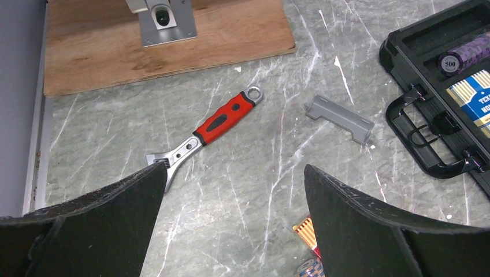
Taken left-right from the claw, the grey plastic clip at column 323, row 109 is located 13.4 cm right.
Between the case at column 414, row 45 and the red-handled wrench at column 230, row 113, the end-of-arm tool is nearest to the red-handled wrench.
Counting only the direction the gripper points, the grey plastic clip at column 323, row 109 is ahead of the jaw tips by 21.8 cm.
